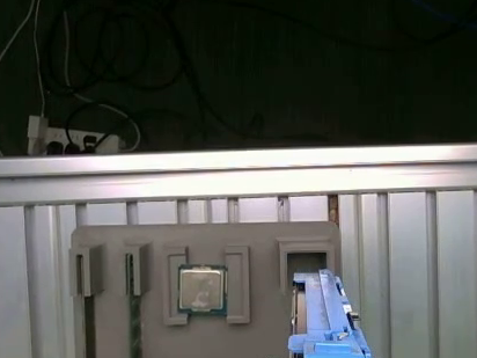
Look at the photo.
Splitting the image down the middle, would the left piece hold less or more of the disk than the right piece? less
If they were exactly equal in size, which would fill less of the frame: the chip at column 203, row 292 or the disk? the chip
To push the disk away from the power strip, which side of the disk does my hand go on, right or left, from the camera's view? left
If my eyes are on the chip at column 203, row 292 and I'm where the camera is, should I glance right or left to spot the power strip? left
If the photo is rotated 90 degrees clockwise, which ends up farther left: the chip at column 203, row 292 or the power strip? the chip
